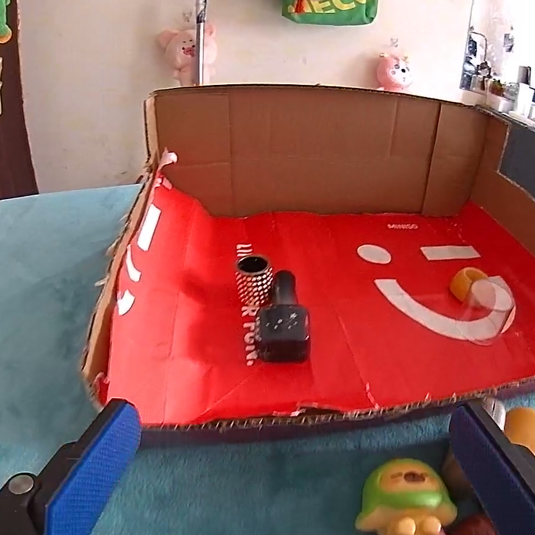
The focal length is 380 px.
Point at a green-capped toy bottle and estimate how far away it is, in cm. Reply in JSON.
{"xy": [403, 502], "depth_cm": 14.0}
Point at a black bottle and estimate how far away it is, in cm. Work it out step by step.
Pixel: (281, 319)
Edge pixels: (257, 316), (308, 316)
Size in pixels = 308 - 257 = 51 px
Physical size ≈ 3.2 cm
Distance from the camera = focal length × physical size / size in pixels = 380 × 3.2 / 51 = 23.8 cm
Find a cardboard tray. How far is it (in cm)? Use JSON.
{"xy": [296, 156], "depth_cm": 35.3}
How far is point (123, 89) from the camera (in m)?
1.112
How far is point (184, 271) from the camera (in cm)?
27.7
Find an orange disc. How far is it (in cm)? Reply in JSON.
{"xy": [527, 431], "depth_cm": 18.2}
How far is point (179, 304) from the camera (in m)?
0.250
